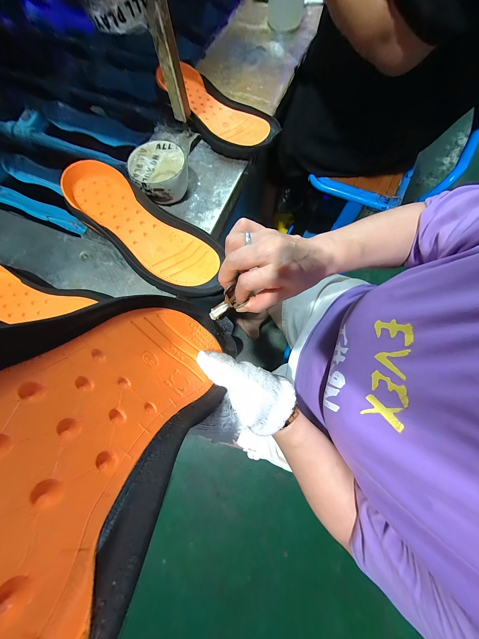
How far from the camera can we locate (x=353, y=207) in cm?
59.3

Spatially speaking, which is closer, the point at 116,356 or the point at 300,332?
the point at 116,356

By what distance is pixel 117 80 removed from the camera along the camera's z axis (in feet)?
2.18

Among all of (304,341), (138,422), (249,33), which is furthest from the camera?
(249,33)

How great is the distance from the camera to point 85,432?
9.0 centimetres

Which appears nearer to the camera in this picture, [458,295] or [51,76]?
[458,295]

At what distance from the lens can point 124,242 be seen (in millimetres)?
332

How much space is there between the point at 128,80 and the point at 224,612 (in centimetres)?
185.3

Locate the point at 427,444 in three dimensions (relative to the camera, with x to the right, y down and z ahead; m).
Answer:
(0.148, 0.099, 0.164)

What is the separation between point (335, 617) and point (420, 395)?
119.9cm

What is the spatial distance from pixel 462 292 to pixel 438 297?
0.053ft

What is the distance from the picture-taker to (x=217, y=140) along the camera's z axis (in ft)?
1.44

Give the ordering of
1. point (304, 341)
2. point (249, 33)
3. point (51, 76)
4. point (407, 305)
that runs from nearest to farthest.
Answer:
point (407, 305), point (304, 341), point (249, 33), point (51, 76)

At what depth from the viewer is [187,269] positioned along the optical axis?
1.099 feet

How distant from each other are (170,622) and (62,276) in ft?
4.13

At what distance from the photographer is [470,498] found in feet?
0.45

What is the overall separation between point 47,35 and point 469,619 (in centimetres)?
146.8

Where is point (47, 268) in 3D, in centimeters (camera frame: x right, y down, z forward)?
(-37.0, -9.8, 40.1)

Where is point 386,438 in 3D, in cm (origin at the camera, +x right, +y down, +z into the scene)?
(13.3, 10.8, 18.8)

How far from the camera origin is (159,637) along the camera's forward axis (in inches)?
29.64

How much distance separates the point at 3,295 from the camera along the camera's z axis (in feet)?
1.18

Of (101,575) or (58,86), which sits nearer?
(101,575)

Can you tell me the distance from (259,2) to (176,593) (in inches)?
81.16
